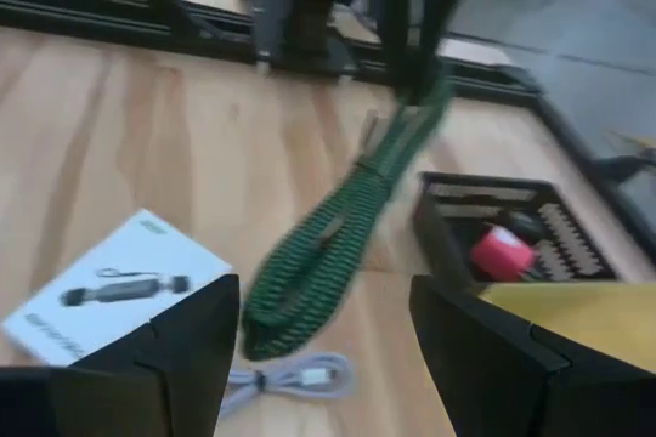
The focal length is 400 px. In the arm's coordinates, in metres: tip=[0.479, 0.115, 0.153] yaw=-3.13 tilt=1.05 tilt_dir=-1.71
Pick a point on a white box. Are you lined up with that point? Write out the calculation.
White box: pixel (148, 266)
Where the gripper would land if lowered straight down: (321, 295)
Gap right in the image ≈ -0.069 m
Gap up in the image ≈ 0.089 m
Image right, in the arm's axes = (cos(yaw), sin(yaw)) = (cos(-3.13), sin(-3.13)) = (-1.000, -0.012)
Image up, in the arm's axes = (-sin(yaw), cos(yaw)) = (0.012, -1.000)
Move = gap right × image right + gap up × image up = -0.069 × (-1.000, -0.012) + 0.089 × (0.012, -1.000) = (0.070, -0.088) m
New position = tip + move = (0.479, 0.115) + (0.070, -0.088) = (0.549, 0.027) m
Length of the move = √(0.070² + (-0.088)²) = 0.112 m
Lined up (within 0.02 m)? 0.112 ≥ 0.02, so no
